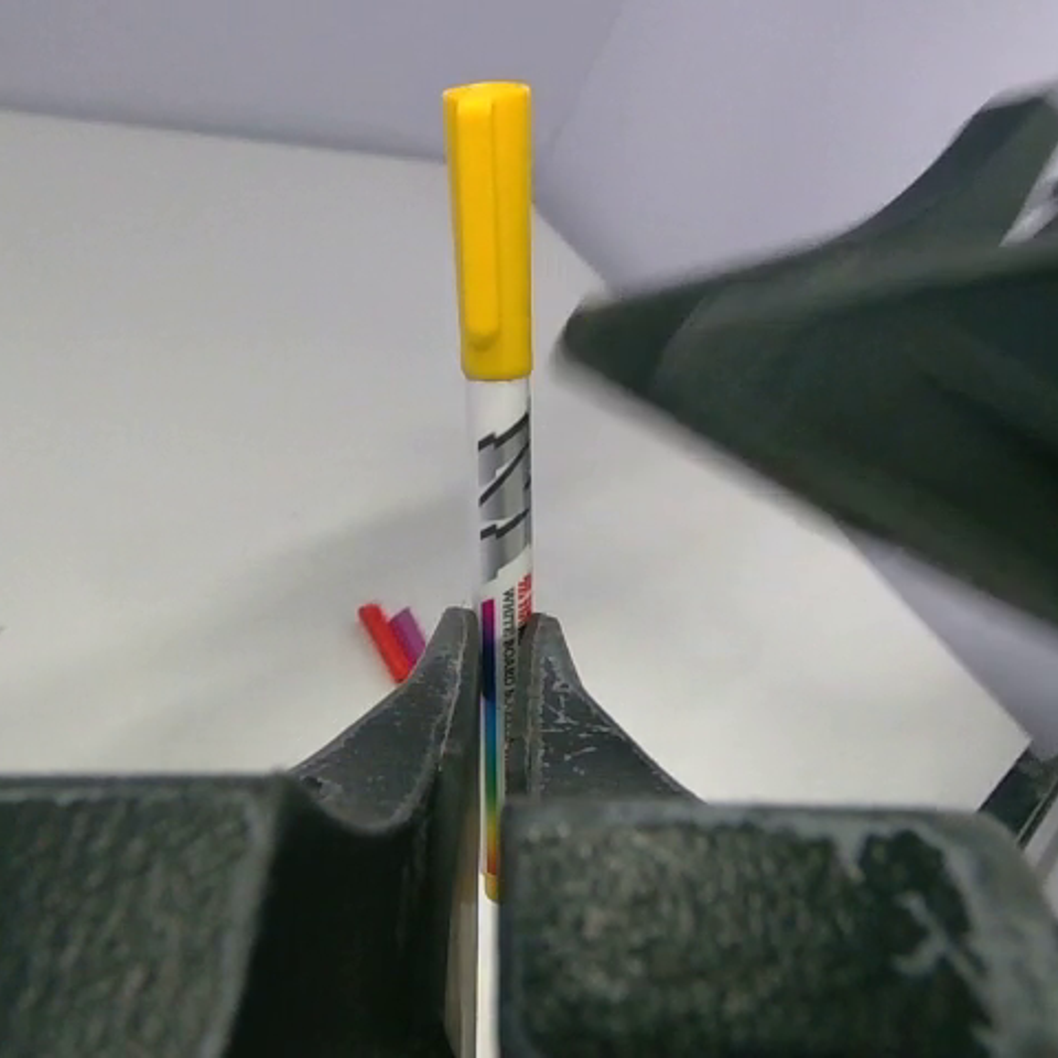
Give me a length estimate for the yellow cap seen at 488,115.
I'd put the yellow cap seen at 488,115 at 4.0 centimeters.

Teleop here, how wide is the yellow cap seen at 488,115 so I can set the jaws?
I'd put it at 1.1 centimeters.

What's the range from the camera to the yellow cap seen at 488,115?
Its depth is about 11.5 centimeters.

